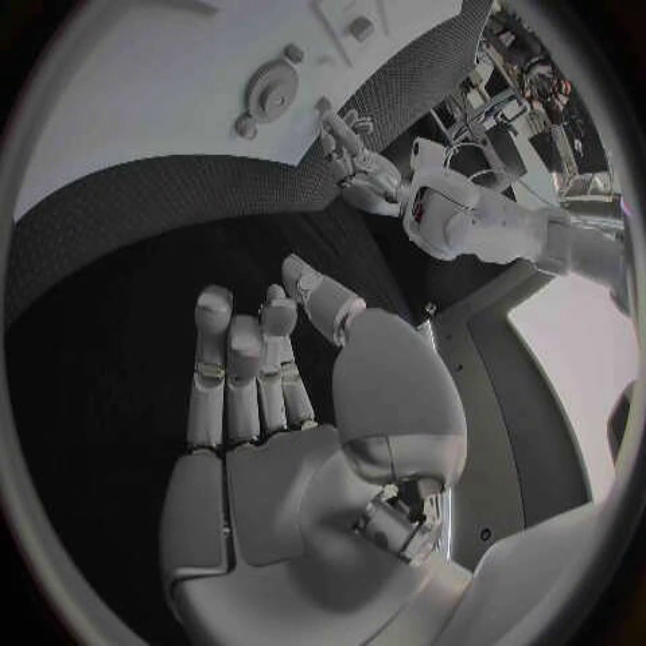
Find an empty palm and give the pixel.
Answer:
[268,458]

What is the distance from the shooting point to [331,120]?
7.98 inches

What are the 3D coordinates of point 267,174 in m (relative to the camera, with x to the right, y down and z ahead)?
(-0.088, -0.204, 0.265)

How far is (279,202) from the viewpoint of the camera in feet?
1.268

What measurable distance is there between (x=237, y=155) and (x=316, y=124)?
0.137m

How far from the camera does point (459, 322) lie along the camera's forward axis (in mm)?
2306

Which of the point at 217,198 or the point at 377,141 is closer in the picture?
the point at 217,198

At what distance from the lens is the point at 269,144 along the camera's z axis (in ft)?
0.665

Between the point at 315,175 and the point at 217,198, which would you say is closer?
the point at 217,198

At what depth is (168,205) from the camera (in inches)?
6.14

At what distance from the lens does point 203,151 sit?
13.7cm

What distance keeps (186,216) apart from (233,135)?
112mm

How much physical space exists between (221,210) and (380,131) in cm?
42.8

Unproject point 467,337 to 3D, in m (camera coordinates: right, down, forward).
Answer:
(2.202, 0.179, 2.127)

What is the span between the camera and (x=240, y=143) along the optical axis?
0.544 feet

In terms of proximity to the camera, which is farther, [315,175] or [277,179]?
[315,175]

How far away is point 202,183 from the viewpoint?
17.6 cm

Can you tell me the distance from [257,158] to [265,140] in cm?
2.8
